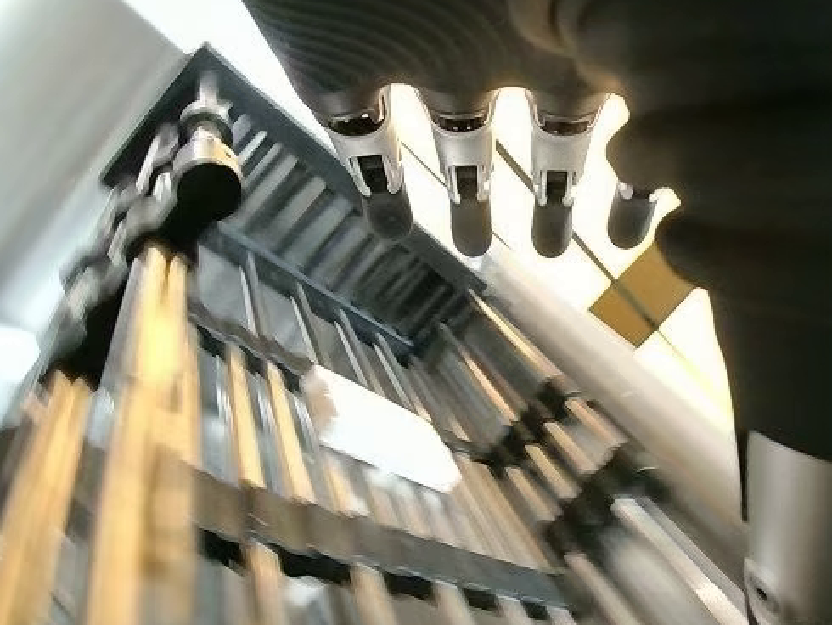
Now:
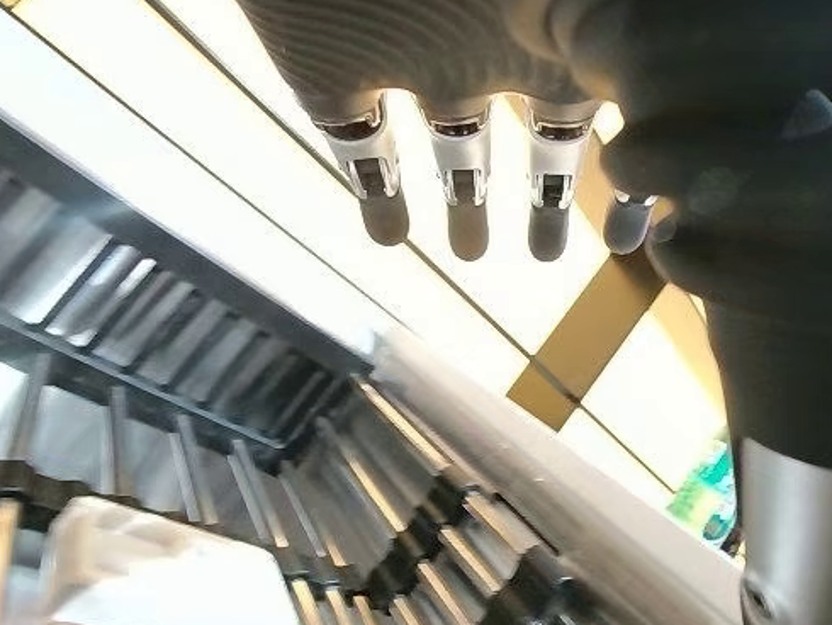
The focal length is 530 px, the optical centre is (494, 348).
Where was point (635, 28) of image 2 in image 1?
on the gripper
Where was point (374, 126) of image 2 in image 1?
on the gripper
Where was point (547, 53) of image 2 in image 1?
on the gripper
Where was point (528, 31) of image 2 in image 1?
on the gripper
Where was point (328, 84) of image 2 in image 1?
on the gripper
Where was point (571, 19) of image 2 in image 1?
on the gripper
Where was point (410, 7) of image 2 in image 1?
on the gripper
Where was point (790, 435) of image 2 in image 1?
on the gripper
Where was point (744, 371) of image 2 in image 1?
on the gripper
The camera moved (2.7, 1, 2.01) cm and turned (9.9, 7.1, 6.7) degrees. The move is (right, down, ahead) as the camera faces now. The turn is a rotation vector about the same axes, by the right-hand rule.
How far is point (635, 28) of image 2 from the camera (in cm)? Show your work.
Same point in image 1: it moves with the camera, so can't triangulate
Depth ≈ 5.0 cm
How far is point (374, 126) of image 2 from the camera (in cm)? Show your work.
Same point in image 1: it moves with the camera, so can't triangulate
Depth ≈ 12.0 cm
